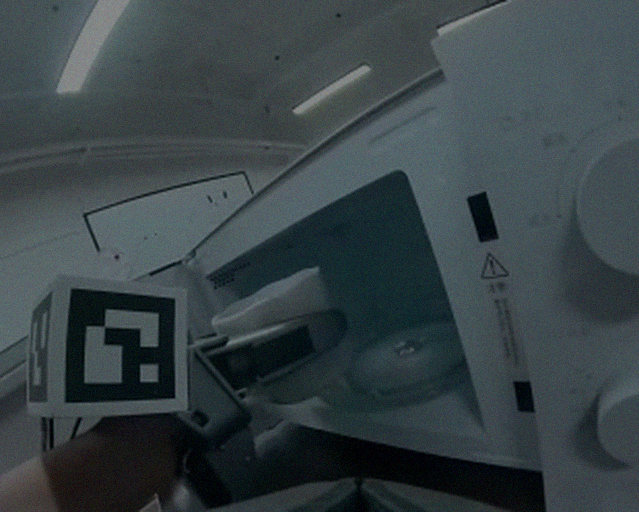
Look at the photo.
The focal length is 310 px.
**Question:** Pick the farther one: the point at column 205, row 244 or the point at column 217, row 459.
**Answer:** the point at column 205, row 244

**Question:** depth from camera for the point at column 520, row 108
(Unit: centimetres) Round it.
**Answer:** 9 centimetres

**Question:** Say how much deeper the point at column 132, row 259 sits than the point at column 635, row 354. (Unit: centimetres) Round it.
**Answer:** 176 centimetres

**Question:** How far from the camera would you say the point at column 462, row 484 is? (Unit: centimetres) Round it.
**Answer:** 18 centimetres

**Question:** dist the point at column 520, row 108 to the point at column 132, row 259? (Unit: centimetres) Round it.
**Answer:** 213 centimetres

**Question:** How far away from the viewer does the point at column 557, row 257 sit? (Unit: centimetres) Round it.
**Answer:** 9 centimetres

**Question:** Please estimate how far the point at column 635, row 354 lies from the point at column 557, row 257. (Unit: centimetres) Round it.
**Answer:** 5 centimetres

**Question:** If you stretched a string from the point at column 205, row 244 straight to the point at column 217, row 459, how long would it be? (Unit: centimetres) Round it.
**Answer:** 23 centimetres

